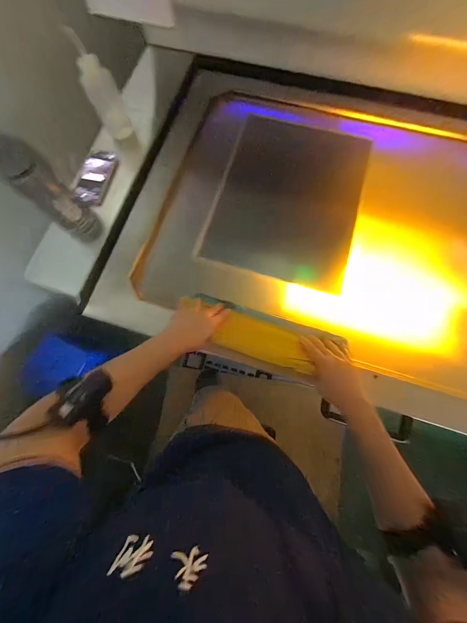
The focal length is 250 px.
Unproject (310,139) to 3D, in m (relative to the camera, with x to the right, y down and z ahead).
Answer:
(0.264, -0.592, 0.846)

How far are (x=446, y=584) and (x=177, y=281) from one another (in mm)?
728

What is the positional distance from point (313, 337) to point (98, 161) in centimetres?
73.3

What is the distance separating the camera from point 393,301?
51.52 inches

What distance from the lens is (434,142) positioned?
0.95 metres

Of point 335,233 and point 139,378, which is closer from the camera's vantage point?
point 139,378

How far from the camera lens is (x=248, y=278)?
2.320 feet

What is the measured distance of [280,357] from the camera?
53.9cm

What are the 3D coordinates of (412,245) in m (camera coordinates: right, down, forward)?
(0.834, -0.307, 1.149)

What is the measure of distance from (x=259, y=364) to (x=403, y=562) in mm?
355

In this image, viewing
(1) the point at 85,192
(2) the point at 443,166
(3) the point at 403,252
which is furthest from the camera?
(3) the point at 403,252

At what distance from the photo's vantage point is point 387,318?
1343mm

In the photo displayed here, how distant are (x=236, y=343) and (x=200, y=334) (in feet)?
0.27

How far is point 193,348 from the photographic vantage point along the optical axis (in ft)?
1.72

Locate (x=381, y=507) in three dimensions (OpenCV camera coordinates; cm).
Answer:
(22.9, 30.4, 38.1)

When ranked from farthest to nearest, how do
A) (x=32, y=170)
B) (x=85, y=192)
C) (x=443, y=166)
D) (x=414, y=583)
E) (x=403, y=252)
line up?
1. (x=403, y=252)
2. (x=443, y=166)
3. (x=85, y=192)
4. (x=32, y=170)
5. (x=414, y=583)

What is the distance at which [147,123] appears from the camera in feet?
2.88

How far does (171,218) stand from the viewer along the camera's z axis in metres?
0.71

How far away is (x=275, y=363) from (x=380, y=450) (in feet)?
0.76

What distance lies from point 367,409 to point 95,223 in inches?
30.65

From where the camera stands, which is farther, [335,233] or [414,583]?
[335,233]

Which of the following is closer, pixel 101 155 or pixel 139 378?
pixel 139 378

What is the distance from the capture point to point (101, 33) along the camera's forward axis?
73.8cm
